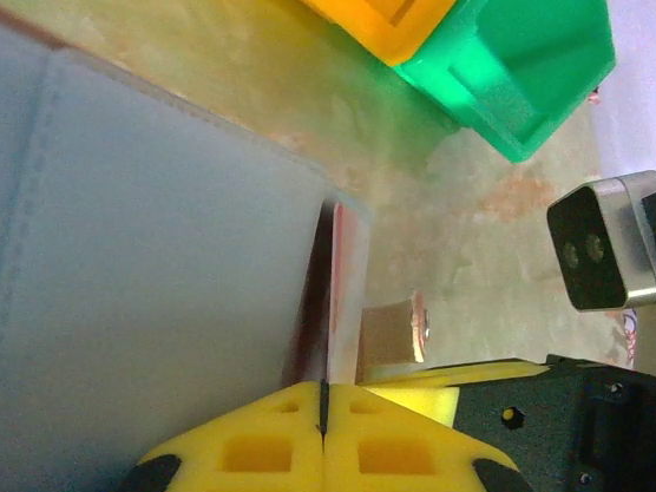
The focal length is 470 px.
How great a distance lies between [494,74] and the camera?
199 mm

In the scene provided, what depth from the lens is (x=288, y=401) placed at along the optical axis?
8.2 cm

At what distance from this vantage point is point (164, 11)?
12.8 cm

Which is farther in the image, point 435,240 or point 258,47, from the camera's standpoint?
point 435,240

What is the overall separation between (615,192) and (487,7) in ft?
0.59

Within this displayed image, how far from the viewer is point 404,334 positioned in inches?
6.05

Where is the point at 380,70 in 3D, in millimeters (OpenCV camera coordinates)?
(24, -81, 211)

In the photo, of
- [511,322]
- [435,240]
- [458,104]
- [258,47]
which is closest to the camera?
[258,47]

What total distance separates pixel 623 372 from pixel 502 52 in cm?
19.9

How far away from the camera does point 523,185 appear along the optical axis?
1.128ft

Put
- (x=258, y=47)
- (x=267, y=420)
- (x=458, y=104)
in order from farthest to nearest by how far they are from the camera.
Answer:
(x=458, y=104) → (x=258, y=47) → (x=267, y=420)

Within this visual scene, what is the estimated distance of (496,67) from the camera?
0.644 ft

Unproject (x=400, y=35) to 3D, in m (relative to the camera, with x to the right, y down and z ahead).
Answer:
(0.025, -0.072, 0.156)

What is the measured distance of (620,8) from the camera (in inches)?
24.50

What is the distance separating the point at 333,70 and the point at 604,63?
147mm

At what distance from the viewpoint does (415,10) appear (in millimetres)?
153

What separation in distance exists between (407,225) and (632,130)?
561 millimetres

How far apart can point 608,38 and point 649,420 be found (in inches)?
7.67

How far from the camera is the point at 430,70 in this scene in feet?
0.57

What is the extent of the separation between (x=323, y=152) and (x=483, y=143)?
0.16 meters

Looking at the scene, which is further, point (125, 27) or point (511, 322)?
point (511, 322)

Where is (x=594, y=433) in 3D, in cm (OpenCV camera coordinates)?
(7.3, 5.1, 12.8)
